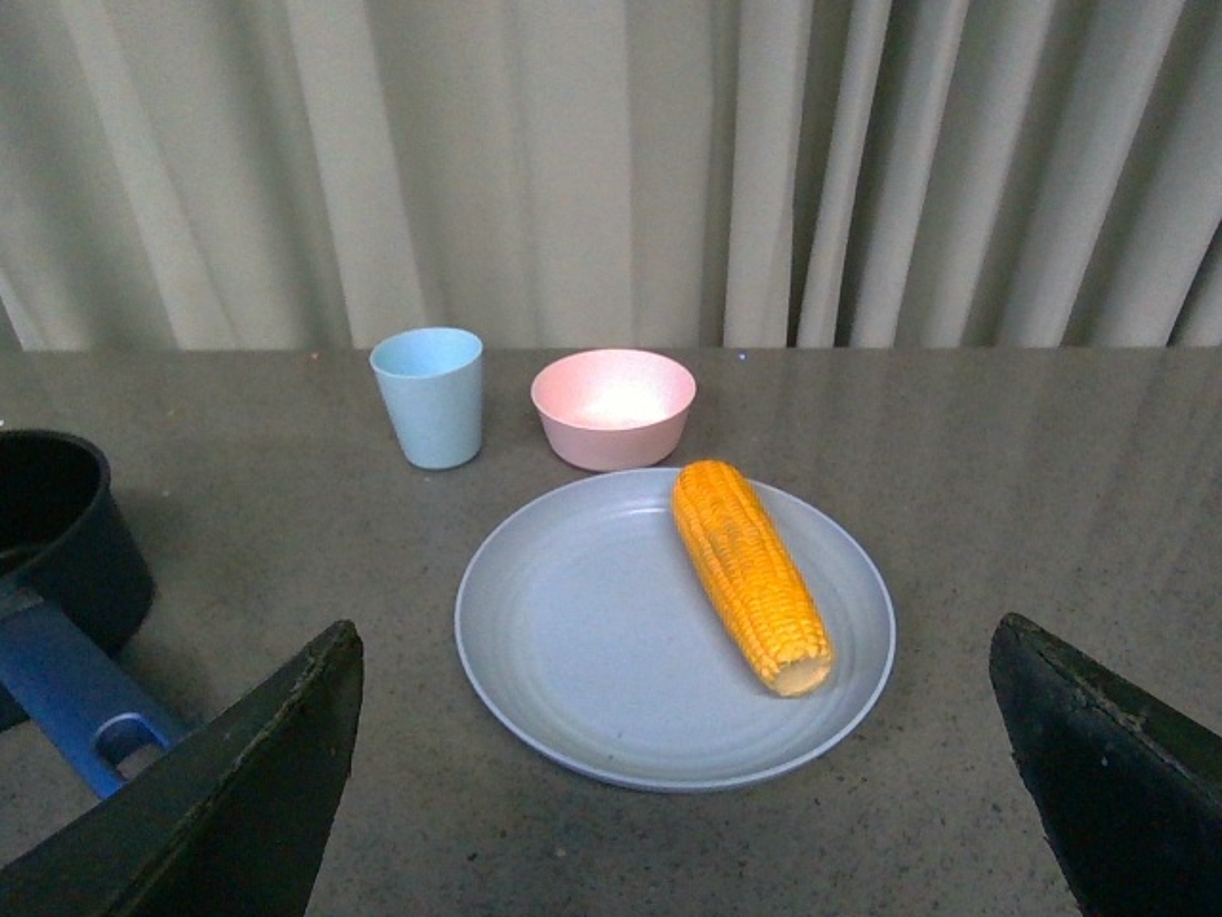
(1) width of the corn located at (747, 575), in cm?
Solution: Somewhere near 4.9 cm.
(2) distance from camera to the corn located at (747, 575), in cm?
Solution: Somewhere near 38.4 cm.
